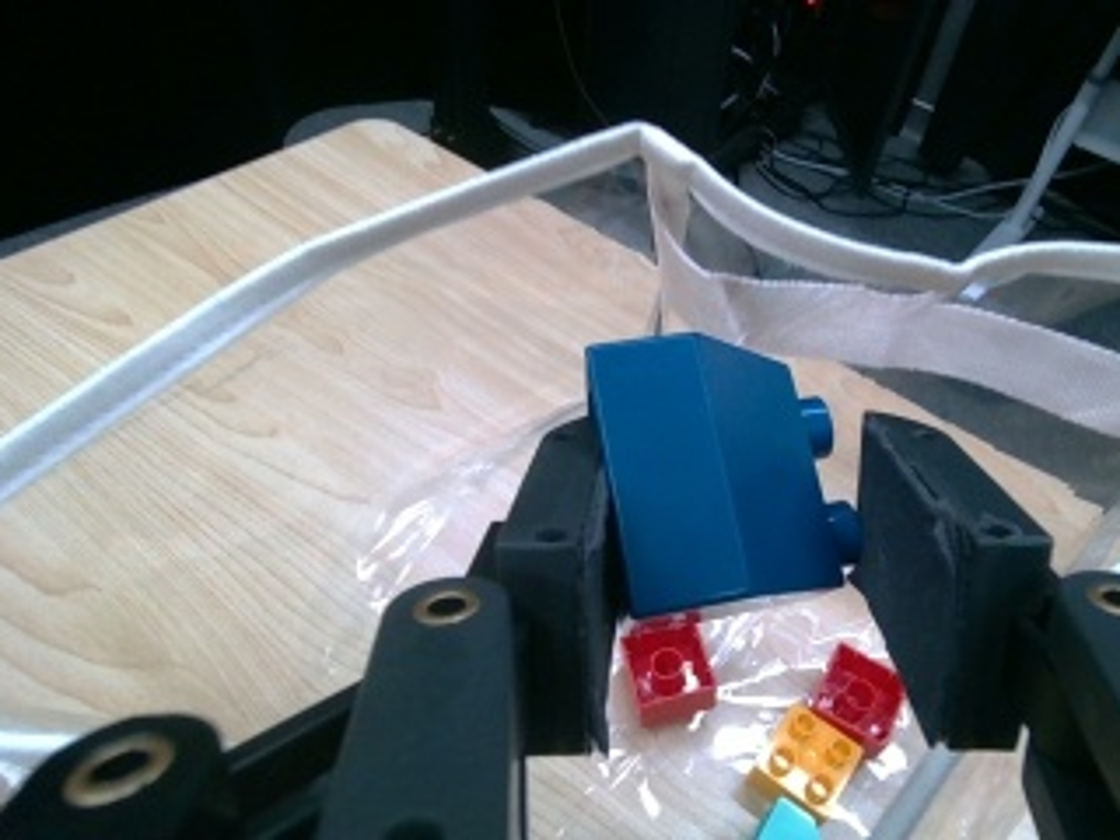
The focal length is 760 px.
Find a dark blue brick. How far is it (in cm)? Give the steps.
Position in the image: (708, 467)
Edges: (697, 335), (748, 596)
Size in the image = sqrt((748 - 697)^2 + (596 - 335)^2) = 266 px
Actual size: about 3.3 cm
Distance = focal length * actual size / size in the image = 760 * 3.3 / 266 = 9.4 cm
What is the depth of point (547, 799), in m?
0.276
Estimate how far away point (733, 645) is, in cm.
32.8
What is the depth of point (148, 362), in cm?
16.6
